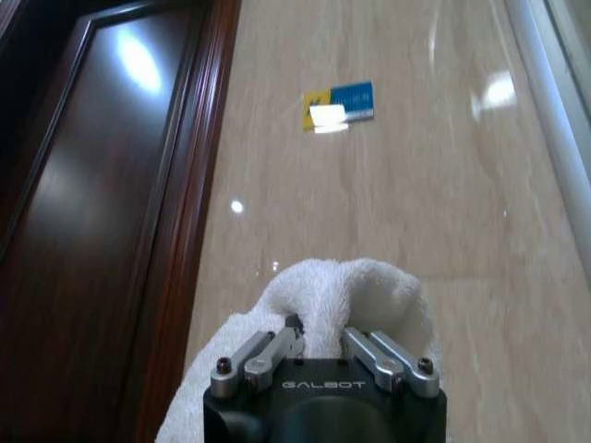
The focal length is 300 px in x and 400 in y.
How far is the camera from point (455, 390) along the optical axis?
0.38 metres
